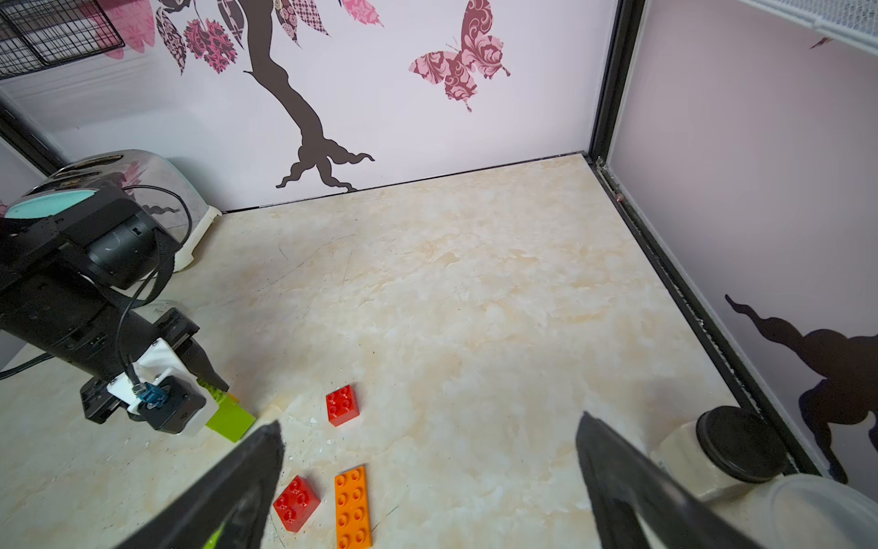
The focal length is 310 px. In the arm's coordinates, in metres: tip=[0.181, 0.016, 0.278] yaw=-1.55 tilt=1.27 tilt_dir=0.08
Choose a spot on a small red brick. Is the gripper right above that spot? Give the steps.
Small red brick: at (297, 502)
Going straight down, the gripper lands at: (484, 548)
Error right in the picture ≈ -0.181 m
Error up in the picture ≈ 0.033 m
Picture right, in the arm's axes = (cos(yaw), sin(yaw)) = (cos(-1.55), sin(-1.55)) = (0.021, -1.000)
Picture up, in the arm's axes = (-sin(yaw), cos(yaw)) = (1.000, 0.021)
Move = error right × picture right + error up × picture up = -0.181 × (0.021, -1.000) + 0.033 × (1.000, 0.021) = (0.029, 0.182) m
Target = tip + move = (0.181, 0.016) + (0.029, 0.182) = (0.210, 0.198) m
Length of the move = √(0.029² + 0.182²) = 0.184 m
Lined up (within 0.02 m)? 0.184 ≥ 0.02, so no
